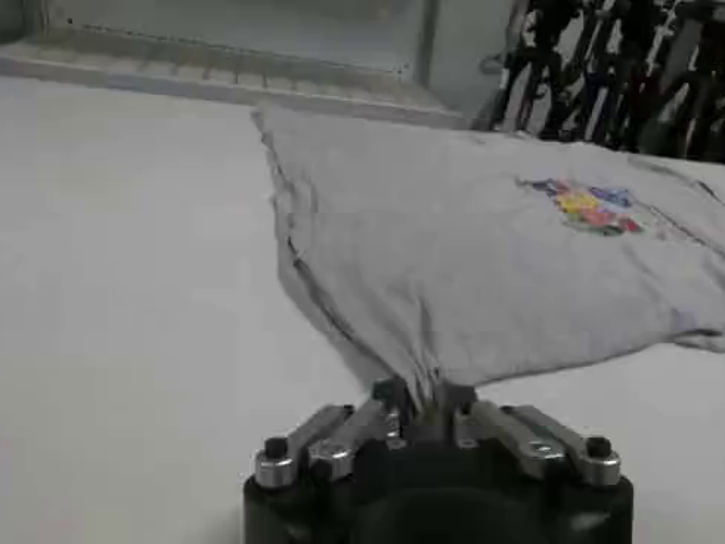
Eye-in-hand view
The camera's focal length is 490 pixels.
Tell me which of point (440, 71) and point (102, 423) is more distant from the lens.
A: point (102, 423)
B: point (440, 71)
Answer:
B
Where along the depth axis is point (46, 518), counting from the camera?
A: 65 centimeters
B: 19 centimeters
C: 36 centimeters
D: 120 centimeters
Answer:
B
Work out how far point (394, 39) is from the camera's viewpoint.
A: 126 centimeters
B: 78 centimeters
Answer:
A
Which is nearer to the camera, would you say: point (95, 444) or point (340, 31)?
A: point (95, 444)
B: point (340, 31)
Answer:
A
Report the point-to-point distance between point (46, 518) and point (340, 31).
A: 122 centimeters
B: 209 centimeters
Answer:
A
Tell me the distance between point (337, 42) and point (102, 423).
A: 551 centimeters
B: 196 centimeters
C: 329 centimeters
D: 117 centimeters
Answer:
D
distance from camera to point (337, 42)?
A: 214 centimeters
B: 69 centimeters
C: 121 centimeters
Answer:
C
